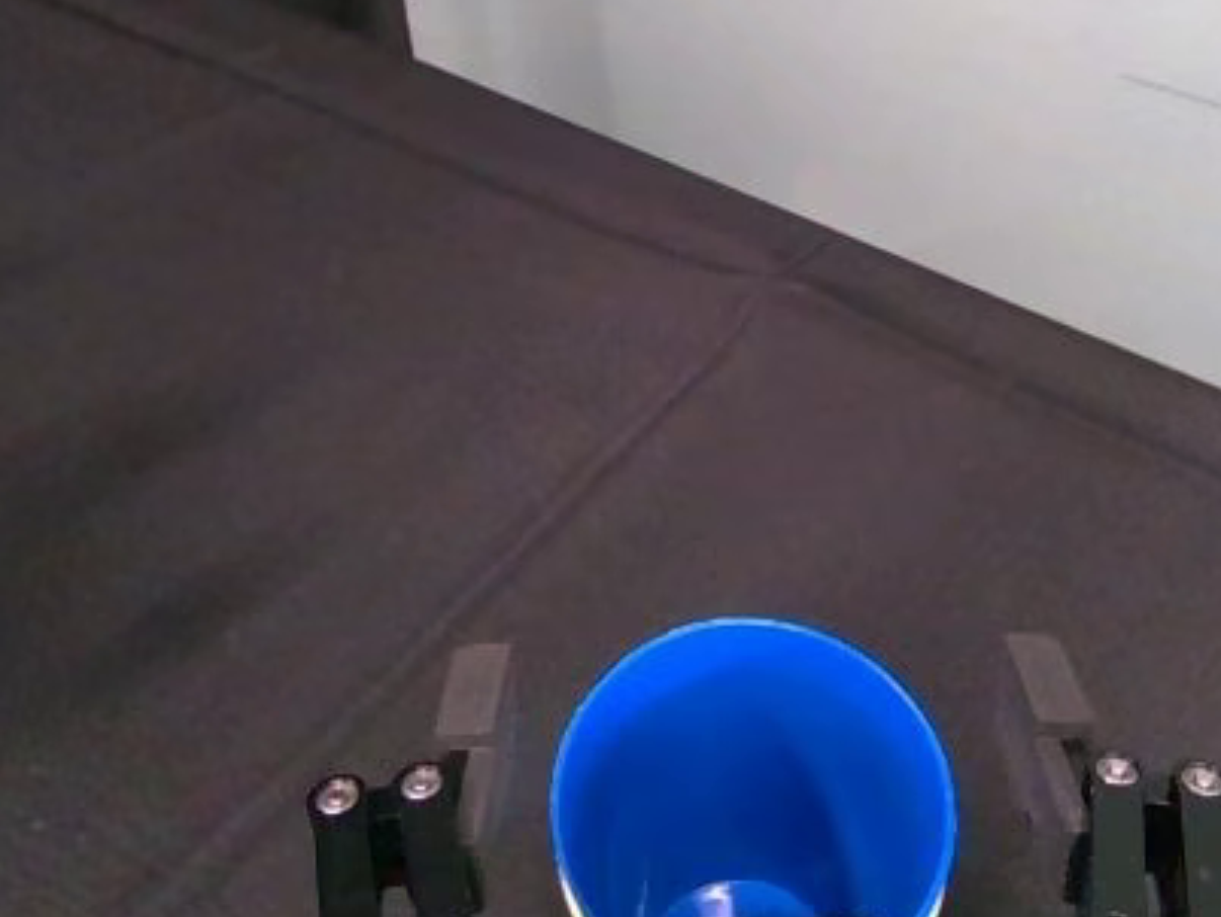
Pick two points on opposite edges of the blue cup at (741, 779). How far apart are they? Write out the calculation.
True size ≈ 6.4 cm
Opposite edges: (552, 791), (949, 766)
Size in the image = √((949 − 552)² + (791 − 766)²) = 398 px
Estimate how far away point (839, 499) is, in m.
0.35
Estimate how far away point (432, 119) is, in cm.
51.8
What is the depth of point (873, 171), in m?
0.77
